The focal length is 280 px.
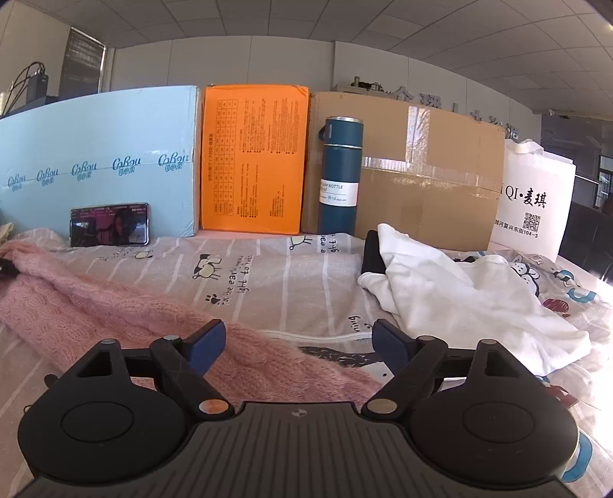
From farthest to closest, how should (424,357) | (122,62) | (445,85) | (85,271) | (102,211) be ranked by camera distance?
(445,85), (122,62), (102,211), (85,271), (424,357)

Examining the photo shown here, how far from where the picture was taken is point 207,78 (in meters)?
3.35

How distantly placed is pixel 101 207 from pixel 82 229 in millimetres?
54

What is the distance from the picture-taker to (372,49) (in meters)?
3.36

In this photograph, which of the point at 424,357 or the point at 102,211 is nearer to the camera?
the point at 424,357

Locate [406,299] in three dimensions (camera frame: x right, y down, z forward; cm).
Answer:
(11.4, 4.6, 28.0)

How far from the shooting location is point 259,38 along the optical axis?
3.23m

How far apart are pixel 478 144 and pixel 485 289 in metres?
0.34

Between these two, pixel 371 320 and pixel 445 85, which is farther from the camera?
pixel 445 85

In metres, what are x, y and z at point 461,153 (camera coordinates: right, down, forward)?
(0.323, -0.198, 0.468)

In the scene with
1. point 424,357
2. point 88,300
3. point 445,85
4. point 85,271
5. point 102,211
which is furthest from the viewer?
point 445,85

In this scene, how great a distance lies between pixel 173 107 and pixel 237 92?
0.12 m

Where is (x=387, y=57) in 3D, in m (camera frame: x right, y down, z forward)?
(1.373, -2.983, 3.414)

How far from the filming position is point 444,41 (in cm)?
253.4

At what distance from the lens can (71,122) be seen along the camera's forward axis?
350mm

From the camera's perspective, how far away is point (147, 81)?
3201mm

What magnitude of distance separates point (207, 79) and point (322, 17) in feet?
5.89

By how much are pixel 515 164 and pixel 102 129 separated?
0.85 meters

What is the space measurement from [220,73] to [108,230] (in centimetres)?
393.7

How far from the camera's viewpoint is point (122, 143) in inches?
15.82

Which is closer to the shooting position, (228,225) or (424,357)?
(424,357)

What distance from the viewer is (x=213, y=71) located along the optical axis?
3331 mm

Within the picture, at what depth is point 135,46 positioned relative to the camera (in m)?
2.96
